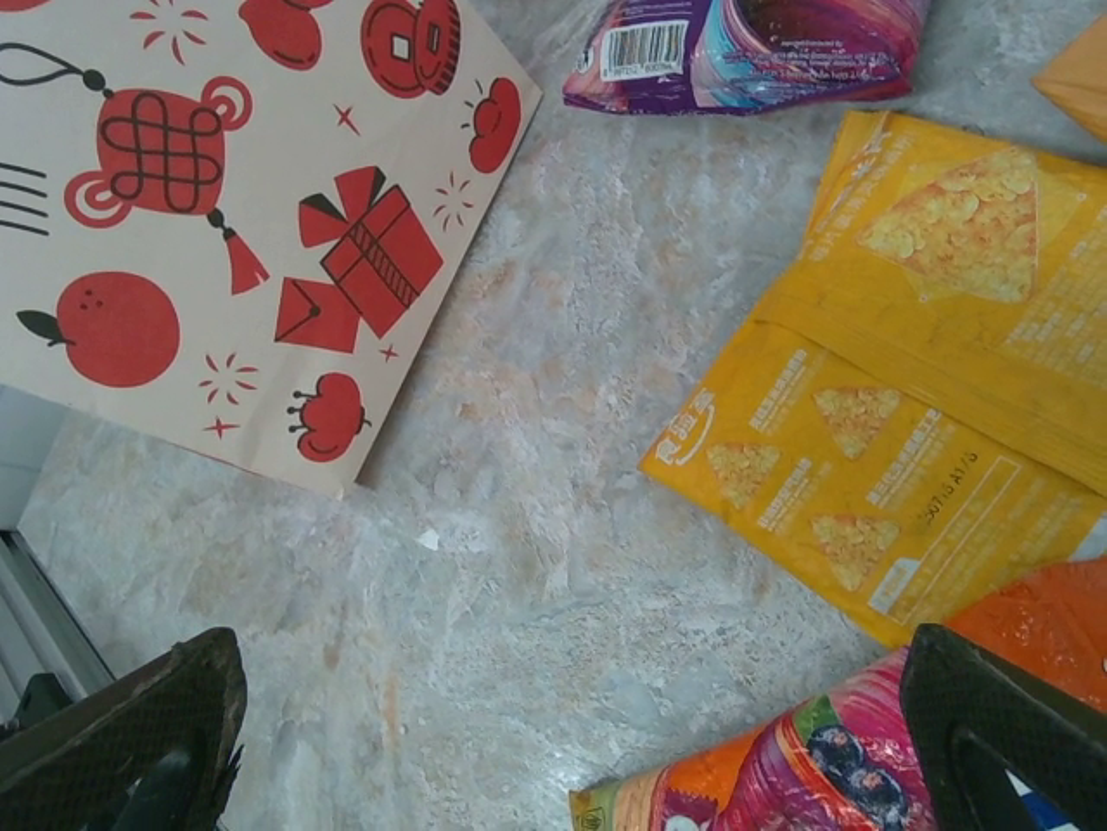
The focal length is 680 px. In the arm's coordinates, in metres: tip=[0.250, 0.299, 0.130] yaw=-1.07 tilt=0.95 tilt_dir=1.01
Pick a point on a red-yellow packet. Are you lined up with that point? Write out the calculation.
Red-yellow packet: pixel (831, 762)
Where the gripper would land if lowered straight down: (812, 657)
Offset right in the picture ≈ 0.009 m
Offset up in the picture ≈ -0.023 m
Picture right, in the arm's axes = (cos(yaw), sin(yaw)) = (cos(-1.07), sin(-1.07)) = (0.480, -0.877)
Picture up, in the arm's axes = (-sin(yaw), cos(yaw)) = (0.877, 0.480)
Move = offset right × picture right + offset up × picture up = 0.009 × (0.480, -0.877) + (-0.023) × (0.877, 0.480) = (-0.016, -0.019) m
Goal = tip + move = (0.250, 0.299) + (-0.016, -0.019) = (0.234, 0.280) m
Distance to move = √((-0.016)² + (-0.019)²) = 0.025 m
Lined up (within 0.02 m)? 0.025 ≥ 0.02, so no
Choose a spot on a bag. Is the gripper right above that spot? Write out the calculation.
Bag: pixel (225, 208)
Where the gripper would land if lowered straight down: (812, 657)
Offset right in the picture ≈ -0.151 m
Offset up in the picture ≈ 0.145 m
Picture right, in the arm's axes = (cos(yaw), sin(yaw)) = (cos(-1.07), sin(-1.07)) = (0.480, -0.877)
Picture up, in the arm's axes = (-sin(yaw), cos(yaw)) = (0.877, 0.480)
Move = offset right × picture right + offset up × picture up = -0.151 × (0.480, -0.877) + 0.145 × (0.877, 0.480) = (0.055, 0.202) m
Goal = tip + move = (0.250, 0.299) + (0.055, 0.202) = (0.305, 0.501) m
Distance to move = √(0.055² + 0.202²) = 0.209 m
Lined up (within 0.02 m)? 0.209 ≥ 0.02, so no
